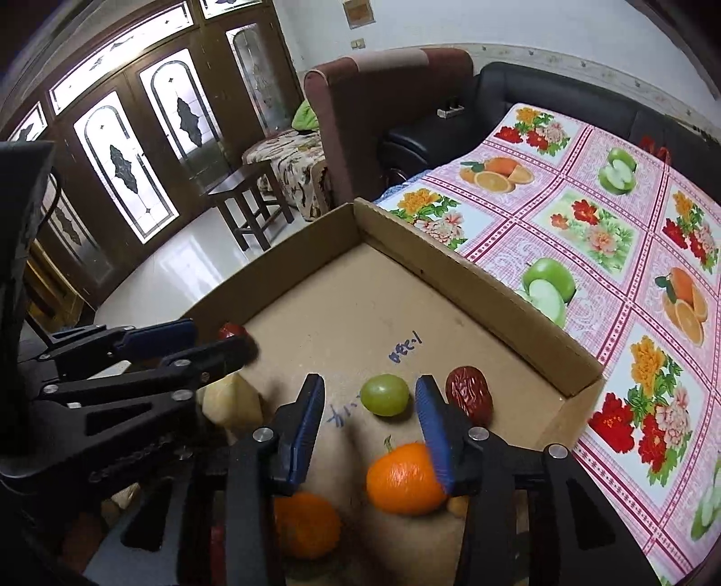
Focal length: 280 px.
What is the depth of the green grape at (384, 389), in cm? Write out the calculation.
Actual size ≈ 2.1 cm
Edge pixels: (384, 374), (384, 416)
Apparent size = 416 − 374 = 42 px
Distance = focal length × actual size ÷ apparent size = 280 × 2.1 ÷ 42 = 14.0 cm
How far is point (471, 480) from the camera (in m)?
0.063
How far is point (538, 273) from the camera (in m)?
0.177
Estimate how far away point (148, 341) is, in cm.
12.3
